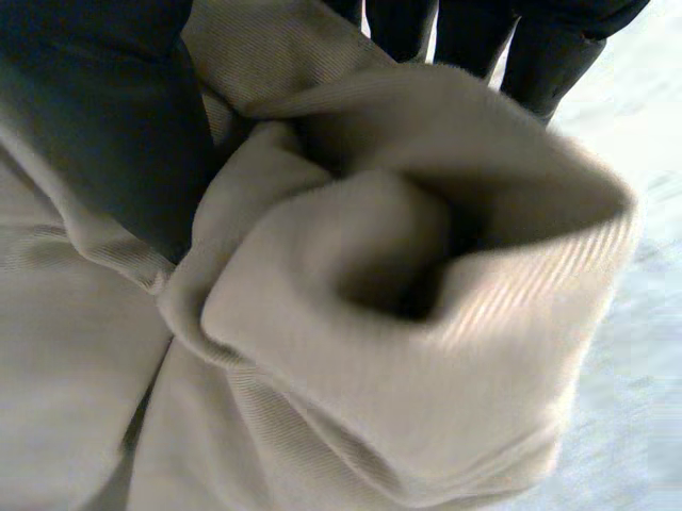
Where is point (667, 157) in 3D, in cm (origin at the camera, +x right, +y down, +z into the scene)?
(41.5, -12.0, 52.3)

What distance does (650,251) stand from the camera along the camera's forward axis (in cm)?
49.1

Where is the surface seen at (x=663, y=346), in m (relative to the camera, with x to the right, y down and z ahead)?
(0.356, 0.103, 0.454)

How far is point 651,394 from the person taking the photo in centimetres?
44.2

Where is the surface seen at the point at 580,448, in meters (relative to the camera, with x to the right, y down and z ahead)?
(0.257, 0.208, 0.440)

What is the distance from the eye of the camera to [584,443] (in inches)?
17.34

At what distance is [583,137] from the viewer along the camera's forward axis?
0.557 meters

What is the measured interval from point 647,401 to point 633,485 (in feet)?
0.280

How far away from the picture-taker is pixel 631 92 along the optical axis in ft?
1.844

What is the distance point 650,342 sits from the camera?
18.04 inches

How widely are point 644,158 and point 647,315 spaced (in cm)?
20.5

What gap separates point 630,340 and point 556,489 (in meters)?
0.181

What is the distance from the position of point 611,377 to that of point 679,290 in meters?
0.129

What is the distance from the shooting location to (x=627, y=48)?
584 millimetres

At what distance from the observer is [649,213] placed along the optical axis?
1.658ft

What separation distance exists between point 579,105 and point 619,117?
52 millimetres

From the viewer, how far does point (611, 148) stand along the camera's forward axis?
0.543 metres

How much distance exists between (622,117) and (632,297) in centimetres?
24.6
